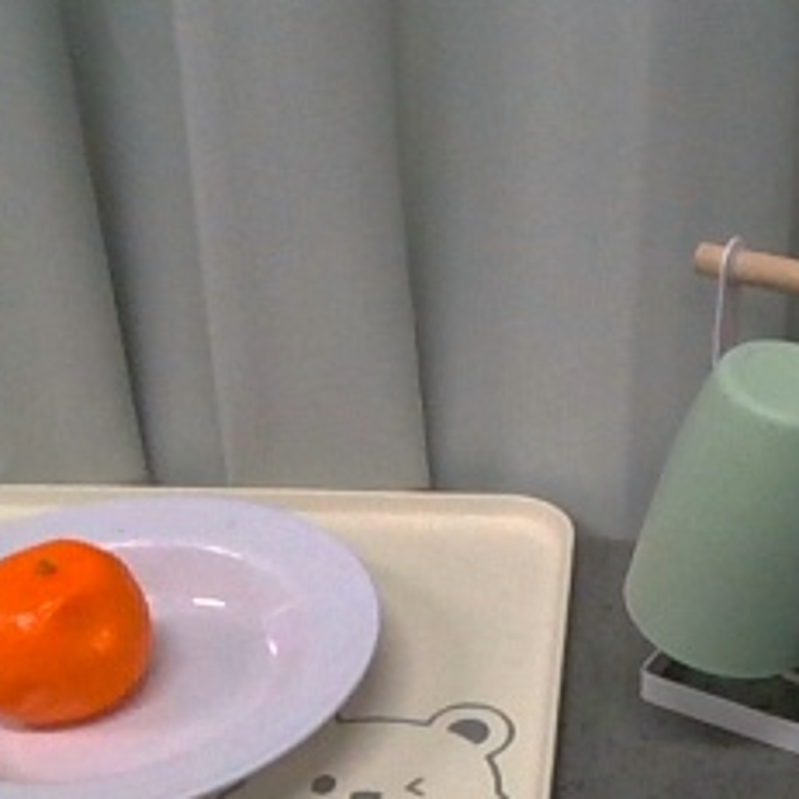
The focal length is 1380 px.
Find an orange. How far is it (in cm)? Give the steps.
Location: (53, 624)
Endpoints: (53, 541), (53, 724)
Span in pixels = 724 − 541 = 183 px
True span ≈ 7.4 cm
Depth = focal length × true span / span in pixels = 1380 × 7.4 / 183 = 55.8 cm
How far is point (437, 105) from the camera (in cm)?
61.4
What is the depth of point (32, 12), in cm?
57.8
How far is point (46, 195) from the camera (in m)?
0.62
